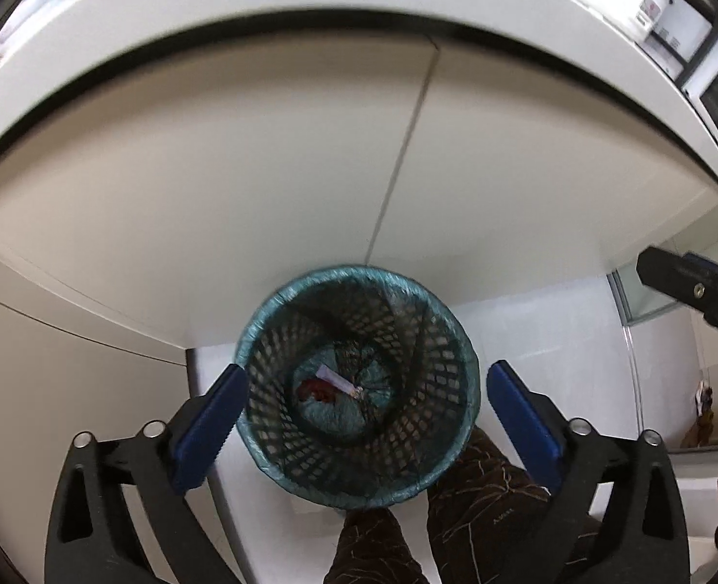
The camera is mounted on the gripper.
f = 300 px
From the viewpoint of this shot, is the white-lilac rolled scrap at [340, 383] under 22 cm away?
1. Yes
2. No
2
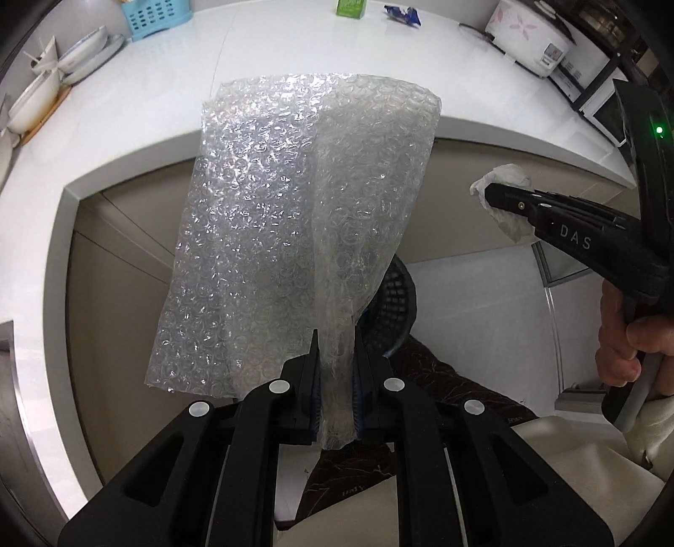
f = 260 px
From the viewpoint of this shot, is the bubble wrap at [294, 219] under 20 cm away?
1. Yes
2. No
1
